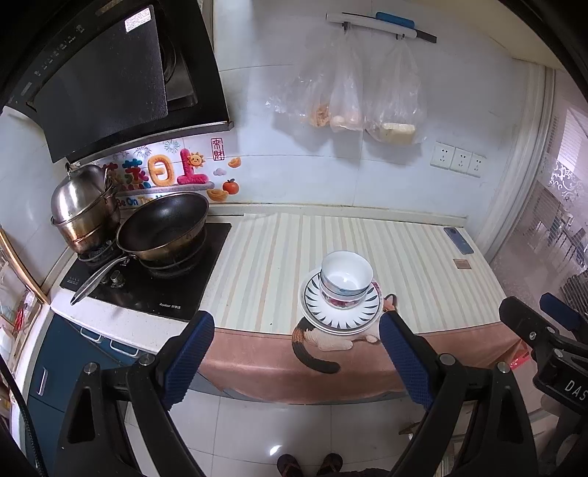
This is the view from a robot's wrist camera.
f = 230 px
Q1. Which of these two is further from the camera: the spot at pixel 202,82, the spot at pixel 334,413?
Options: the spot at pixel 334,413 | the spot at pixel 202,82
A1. the spot at pixel 334,413

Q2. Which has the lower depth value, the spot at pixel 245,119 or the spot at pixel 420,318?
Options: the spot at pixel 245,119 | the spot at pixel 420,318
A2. the spot at pixel 420,318

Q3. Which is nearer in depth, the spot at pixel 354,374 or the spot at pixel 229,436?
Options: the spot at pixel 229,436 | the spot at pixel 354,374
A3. the spot at pixel 354,374

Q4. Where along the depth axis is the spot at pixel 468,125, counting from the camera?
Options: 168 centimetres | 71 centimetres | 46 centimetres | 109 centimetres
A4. 46 centimetres

